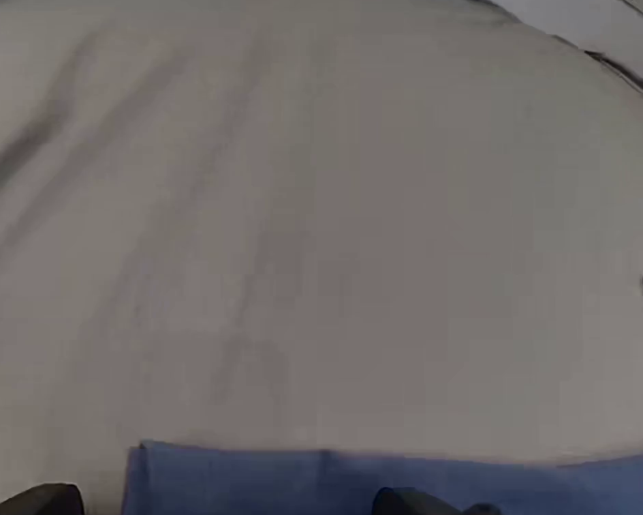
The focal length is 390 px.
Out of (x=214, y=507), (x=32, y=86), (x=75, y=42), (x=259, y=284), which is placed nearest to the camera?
(x=214, y=507)

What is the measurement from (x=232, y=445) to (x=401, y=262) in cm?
9.6

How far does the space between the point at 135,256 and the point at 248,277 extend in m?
0.044

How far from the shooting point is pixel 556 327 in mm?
156

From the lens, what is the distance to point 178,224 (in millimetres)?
147

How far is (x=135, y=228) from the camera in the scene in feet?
0.462

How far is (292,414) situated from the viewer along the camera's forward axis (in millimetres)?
108

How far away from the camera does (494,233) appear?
0.608 ft

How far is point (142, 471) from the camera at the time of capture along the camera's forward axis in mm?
86

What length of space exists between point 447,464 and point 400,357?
0.039 meters

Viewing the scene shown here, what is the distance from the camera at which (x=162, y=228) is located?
0.144 metres

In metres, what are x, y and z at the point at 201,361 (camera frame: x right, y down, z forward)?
(-0.036, 0.032, 0.112)

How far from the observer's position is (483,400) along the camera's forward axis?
12.5cm

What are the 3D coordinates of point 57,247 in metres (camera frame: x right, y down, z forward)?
(-0.102, -0.007, 0.128)

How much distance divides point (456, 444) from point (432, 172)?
5.52 inches

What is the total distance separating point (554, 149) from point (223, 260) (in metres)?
0.281

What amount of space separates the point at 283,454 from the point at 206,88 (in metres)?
0.215

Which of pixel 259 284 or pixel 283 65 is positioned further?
pixel 283 65

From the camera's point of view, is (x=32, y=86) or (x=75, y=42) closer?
(x=32, y=86)

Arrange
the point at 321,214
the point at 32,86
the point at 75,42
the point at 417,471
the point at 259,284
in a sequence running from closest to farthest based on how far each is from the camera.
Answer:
the point at 417,471, the point at 259,284, the point at 321,214, the point at 32,86, the point at 75,42

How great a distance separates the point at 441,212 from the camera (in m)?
0.185

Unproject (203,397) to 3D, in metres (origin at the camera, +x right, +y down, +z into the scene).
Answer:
(-0.034, 0.041, 0.105)

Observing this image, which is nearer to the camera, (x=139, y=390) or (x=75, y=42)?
(x=139, y=390)
